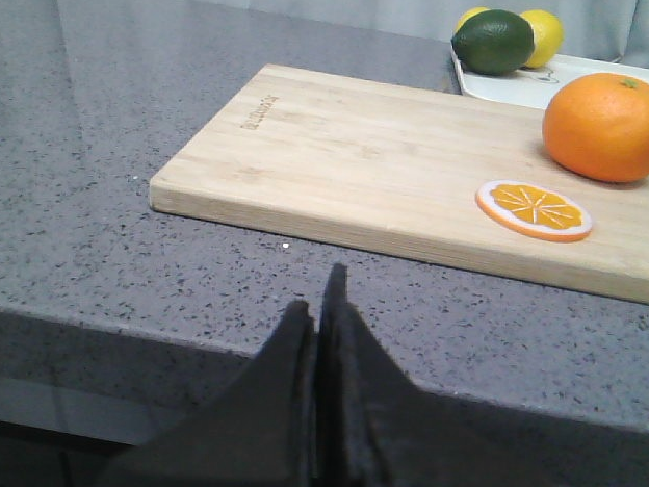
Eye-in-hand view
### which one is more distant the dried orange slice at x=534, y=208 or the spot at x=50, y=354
The dried orange slice at x=534, y=208 is farther.

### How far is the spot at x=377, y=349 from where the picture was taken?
Roughly 0.097 meters.

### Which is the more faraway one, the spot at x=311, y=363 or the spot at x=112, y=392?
The spot at x=112, y=392 is further.

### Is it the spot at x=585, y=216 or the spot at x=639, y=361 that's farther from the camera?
I'd go with the spot at x=585, y=216.

